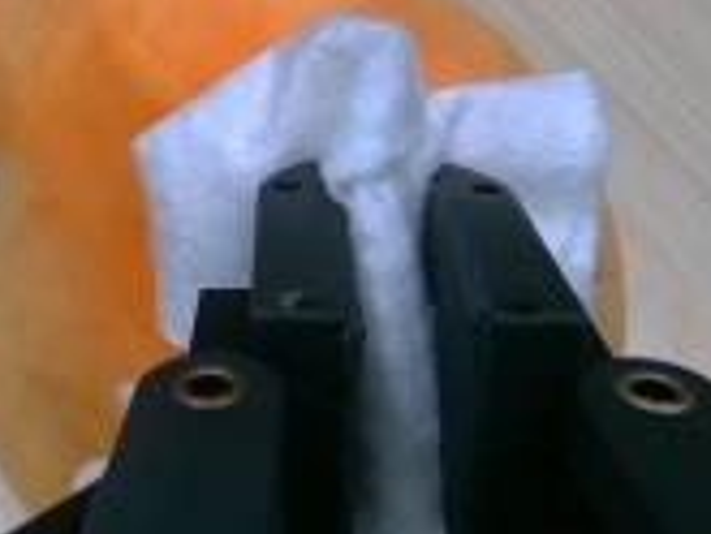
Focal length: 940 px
The point at (x=708, y=402) is how far from the camera? Report lengths in inches. A rough figure will do. Leave out the unit.
Answer:
3
Which one is more in the foreground, the point at (x=635, y=105) or the point at (x=308, y=329)?
Answer:
point at (x=308, y=329)
does the point at (x=187, y=217) sit closer to the lens than the point at (x=601, y=10) does
Yes or no?
Answer:
yes
What distance separates the point at (x=32, y=363) from the camera? Report lengths in inches. A rough figure will do. Leave out the unit.
Answer:
5
Tell me the distance between the camera and the point at (x=230, y=178). Report lengths in inches. A rough figure will do. Leave out the unit.
Answer:
4
The point at (x=635, y=105) from the point at (x=32, y=363), distance? Report lengths in inches. A rough figure will do. Leave out the unit.
Answer:
9
distance the point at (x=308, y=329) and the point at (x=601, y=10)
Report lengths in inches. A rough figure will do. Leave out the unit.
Answer:
11
